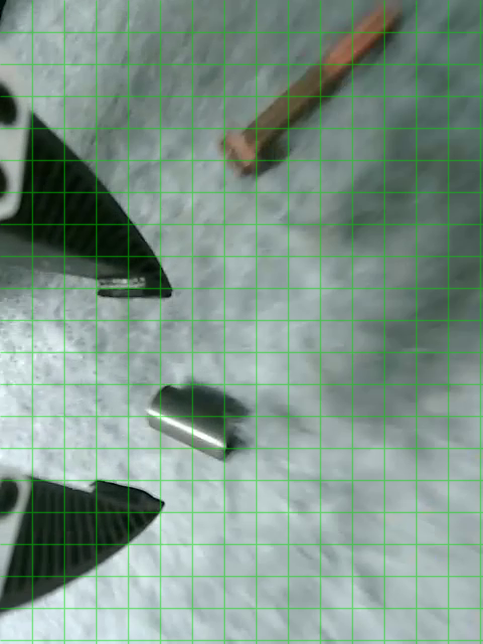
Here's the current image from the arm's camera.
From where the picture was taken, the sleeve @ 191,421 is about 0.171 meters away.
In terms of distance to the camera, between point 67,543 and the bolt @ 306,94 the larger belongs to the bolt @ 306,94.
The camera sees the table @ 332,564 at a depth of 0.158 meters.
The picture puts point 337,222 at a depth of 0.159 meters.
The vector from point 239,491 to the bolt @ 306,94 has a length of 0.144 meters.
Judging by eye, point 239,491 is 0.170 meters from the camera.
